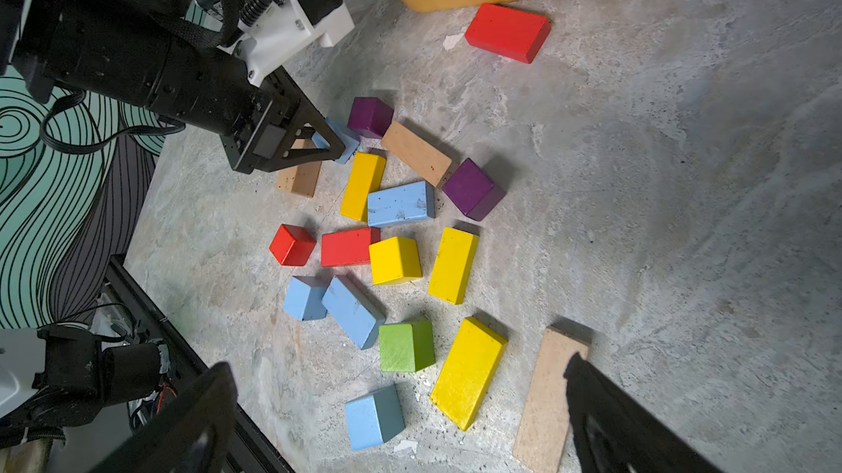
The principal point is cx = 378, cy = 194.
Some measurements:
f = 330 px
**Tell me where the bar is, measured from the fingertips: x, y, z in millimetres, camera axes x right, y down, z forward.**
(7, -39, 187)

